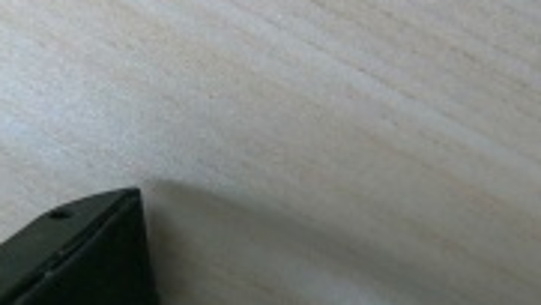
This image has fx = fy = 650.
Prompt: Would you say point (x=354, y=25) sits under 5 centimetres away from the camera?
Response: no

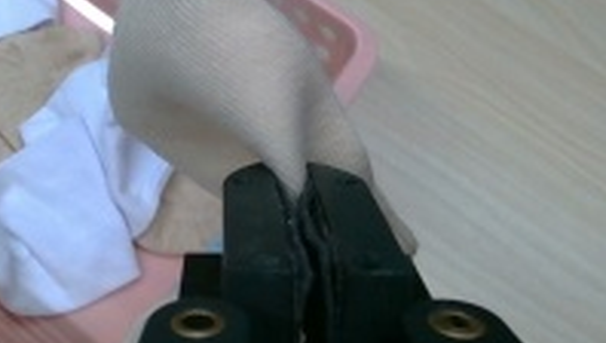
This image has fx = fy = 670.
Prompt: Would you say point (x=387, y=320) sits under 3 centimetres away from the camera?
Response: no

